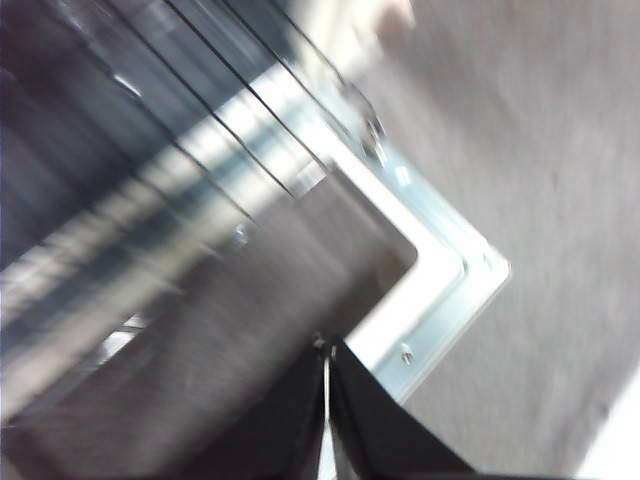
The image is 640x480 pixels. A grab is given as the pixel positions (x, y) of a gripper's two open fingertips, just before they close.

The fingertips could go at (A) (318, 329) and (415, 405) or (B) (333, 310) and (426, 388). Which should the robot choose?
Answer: B

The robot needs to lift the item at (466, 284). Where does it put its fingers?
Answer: [[384, 264], [464, 334]]

